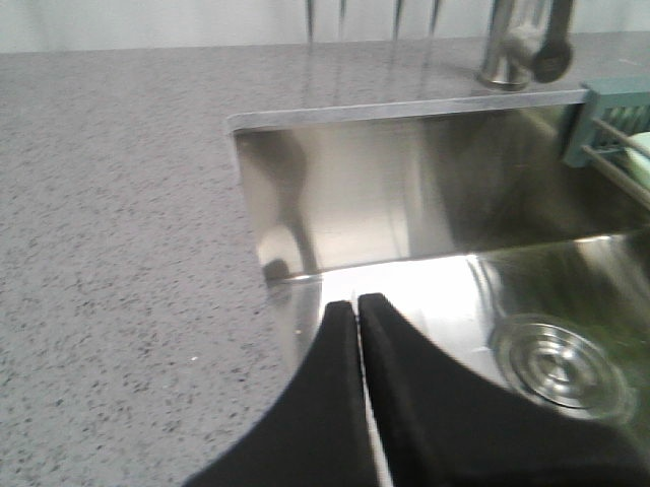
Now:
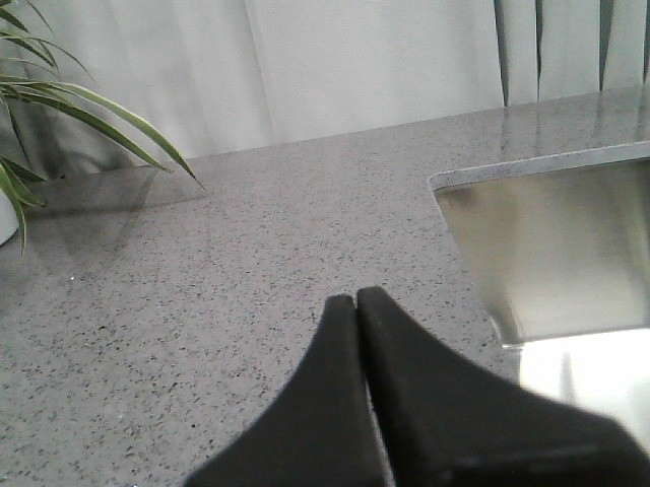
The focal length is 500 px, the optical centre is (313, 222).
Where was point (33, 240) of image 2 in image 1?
out of view
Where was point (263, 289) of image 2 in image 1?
[20, 248]
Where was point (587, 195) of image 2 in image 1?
[370, 145]
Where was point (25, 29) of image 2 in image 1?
out of view
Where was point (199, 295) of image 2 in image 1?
out of view
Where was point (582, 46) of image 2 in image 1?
out of view
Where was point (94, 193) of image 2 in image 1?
out of view
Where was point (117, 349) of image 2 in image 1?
out of view
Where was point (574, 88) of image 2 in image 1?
[372, 34]
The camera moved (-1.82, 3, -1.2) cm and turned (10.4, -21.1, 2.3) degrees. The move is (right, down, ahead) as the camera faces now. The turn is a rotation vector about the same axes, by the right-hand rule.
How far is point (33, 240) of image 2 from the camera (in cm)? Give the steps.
In image 1: out of view, so can't triangulate
Estimated depth ≈ 48.7 cm
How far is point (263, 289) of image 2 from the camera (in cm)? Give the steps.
In image 1: (20, 248)
Lens distortion: small
With the camera's turn undone = (20, 248) rotated by (-10.4, 21.1, -2.3) degrees = (230, 340)
Disparity in y = 340 − 289 = 51 px
Pixels from centre = 340 − 222 = 118 px
Depth = (focal length × move down − pixels from centre × move ahead) / disparity = (500 × 3 − 118 × (-1.2)) / 51 = (1500 − (-141.6)) / 51 = 1641.6 / 51 = 32.2 cm
